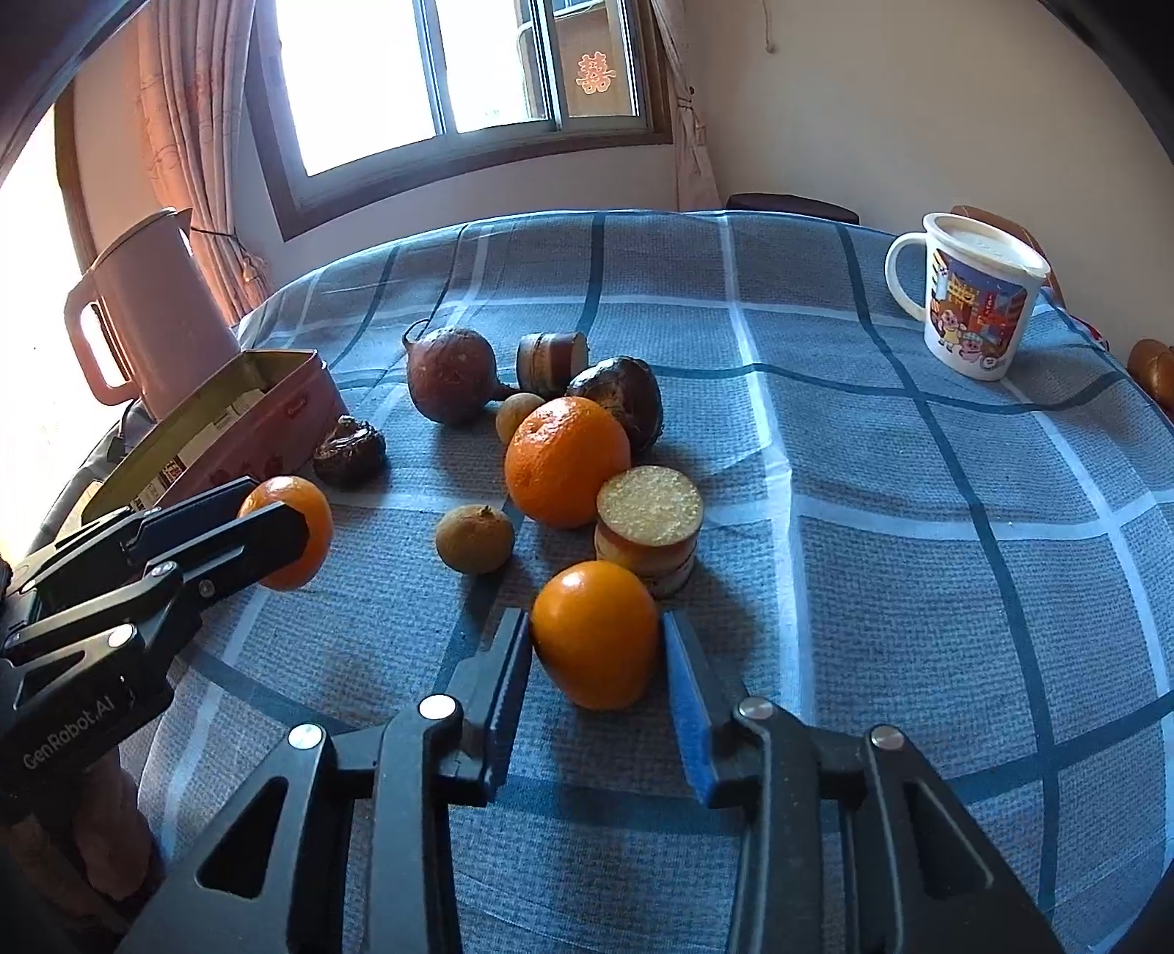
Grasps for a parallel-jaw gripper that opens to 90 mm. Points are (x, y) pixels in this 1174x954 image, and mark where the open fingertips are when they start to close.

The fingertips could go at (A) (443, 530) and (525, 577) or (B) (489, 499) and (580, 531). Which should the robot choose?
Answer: A

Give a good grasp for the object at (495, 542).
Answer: [[440, 511], [517, 613]]

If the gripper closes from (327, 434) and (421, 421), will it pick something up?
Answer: No

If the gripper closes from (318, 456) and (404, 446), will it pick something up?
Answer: Yes

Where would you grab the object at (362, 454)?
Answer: [[303, 492], [401, 429]]

